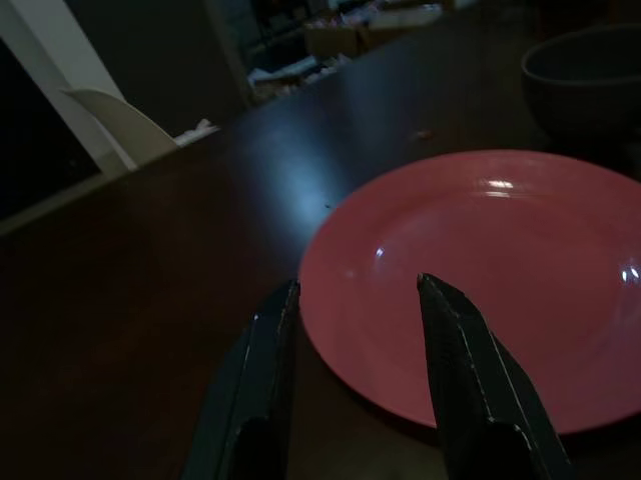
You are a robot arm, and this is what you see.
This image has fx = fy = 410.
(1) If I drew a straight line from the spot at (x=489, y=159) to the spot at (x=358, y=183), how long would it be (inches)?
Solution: 4.1 in
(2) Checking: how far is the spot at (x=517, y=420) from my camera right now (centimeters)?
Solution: 6.4 cm
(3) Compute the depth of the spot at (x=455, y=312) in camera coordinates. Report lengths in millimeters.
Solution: 85 mm
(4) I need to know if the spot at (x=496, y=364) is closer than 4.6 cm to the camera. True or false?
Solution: false
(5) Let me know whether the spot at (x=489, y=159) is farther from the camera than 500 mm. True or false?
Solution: false
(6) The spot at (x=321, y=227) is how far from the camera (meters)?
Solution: 0.281 m
